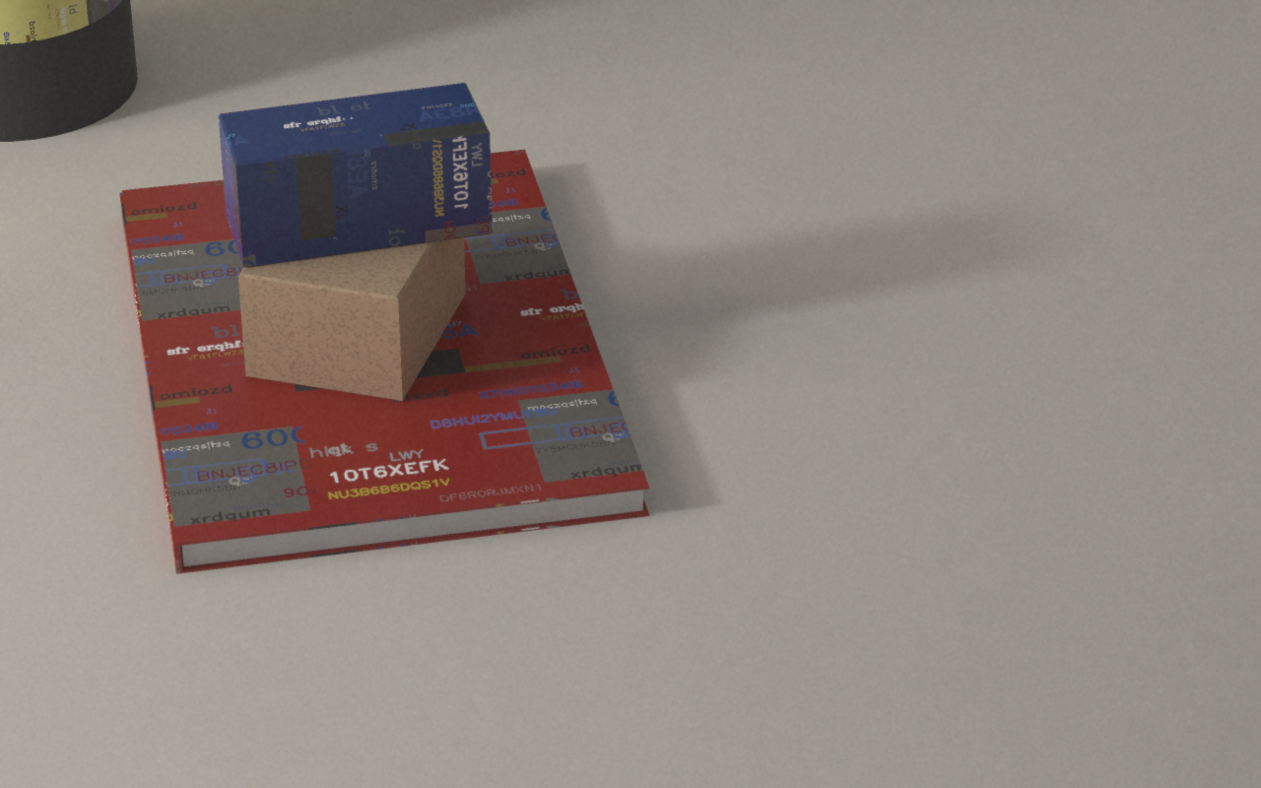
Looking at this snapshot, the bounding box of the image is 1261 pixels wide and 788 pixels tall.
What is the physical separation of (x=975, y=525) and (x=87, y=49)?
39.4 centimetres

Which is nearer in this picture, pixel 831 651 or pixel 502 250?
pixel 831 651

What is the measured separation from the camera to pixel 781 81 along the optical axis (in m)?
1.21

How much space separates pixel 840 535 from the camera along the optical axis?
3.178 ft

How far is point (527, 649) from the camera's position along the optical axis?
922mm

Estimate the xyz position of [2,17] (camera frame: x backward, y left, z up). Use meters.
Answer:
(-1.139, 0.224, 0.135)

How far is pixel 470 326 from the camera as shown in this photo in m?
1.04

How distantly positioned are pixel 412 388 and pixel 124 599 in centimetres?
12.5

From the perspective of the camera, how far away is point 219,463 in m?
0.98

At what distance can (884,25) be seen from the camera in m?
1.25

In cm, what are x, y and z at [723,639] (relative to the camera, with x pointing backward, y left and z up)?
(-92.6, -2.7, -7.1)

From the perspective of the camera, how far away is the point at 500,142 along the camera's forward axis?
1.17 meters

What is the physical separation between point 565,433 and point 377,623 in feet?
0.32

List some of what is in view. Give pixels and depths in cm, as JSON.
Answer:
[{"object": "book", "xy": [368, 462], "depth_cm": 98.0}]

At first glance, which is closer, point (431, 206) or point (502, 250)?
point (431, 206)

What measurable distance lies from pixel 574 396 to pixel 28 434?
0.570ft

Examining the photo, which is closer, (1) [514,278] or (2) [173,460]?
(2) [173,460]

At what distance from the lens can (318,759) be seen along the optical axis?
2.893ft
